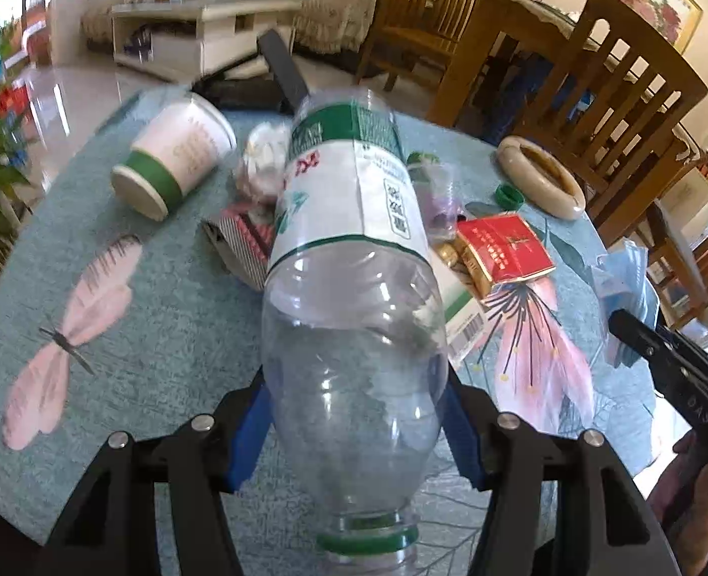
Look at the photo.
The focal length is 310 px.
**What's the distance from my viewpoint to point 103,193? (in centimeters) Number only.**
17.3

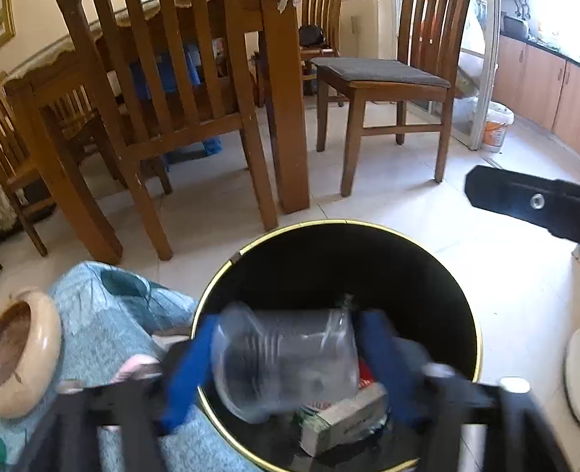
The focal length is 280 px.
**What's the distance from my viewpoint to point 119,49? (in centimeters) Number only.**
43.3

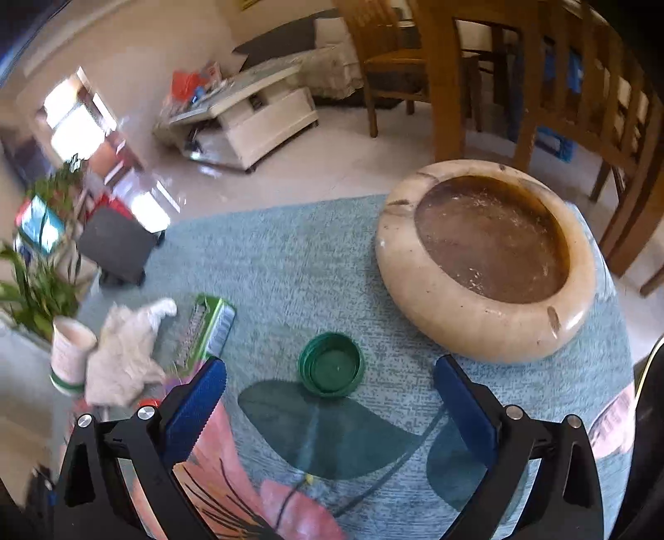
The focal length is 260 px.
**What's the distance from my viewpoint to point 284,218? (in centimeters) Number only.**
19.8

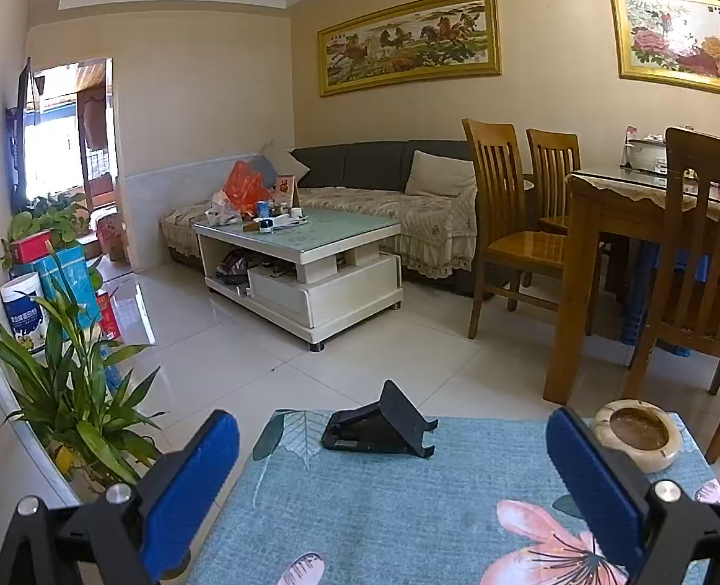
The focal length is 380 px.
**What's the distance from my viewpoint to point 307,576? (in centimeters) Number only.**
30.1

